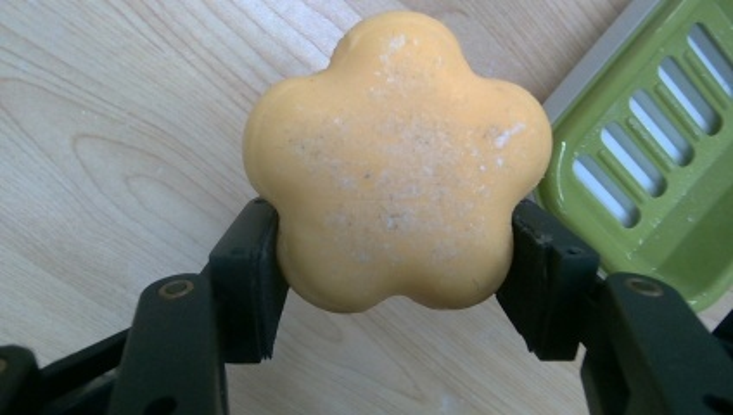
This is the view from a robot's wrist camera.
**Question:** What depth does the camera see the green dish at 657,173 at? Tell me briefly.
**Answer:** About 16.0 cm.

**Question:** Measure the width of the flower soap at 398,163 from the image. Tell me briefly.
**Answer:** Probably around 5.9 cm.

**Question:** What is the distance between the flower soap at 398,163 and the green dish at 657,173, measured point to point? Tell me briefly.
**Answer:** Just about 14.9 cm.

